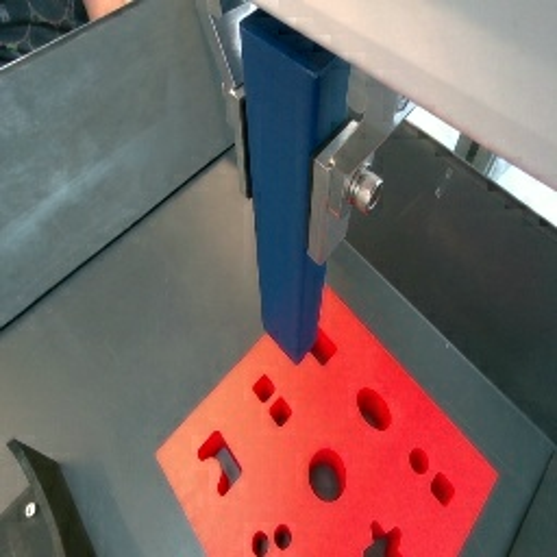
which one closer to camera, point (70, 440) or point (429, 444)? point (429, 444)
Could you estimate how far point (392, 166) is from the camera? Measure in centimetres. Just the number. 40.5
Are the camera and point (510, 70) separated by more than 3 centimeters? yes
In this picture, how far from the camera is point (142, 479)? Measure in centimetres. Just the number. 36.3
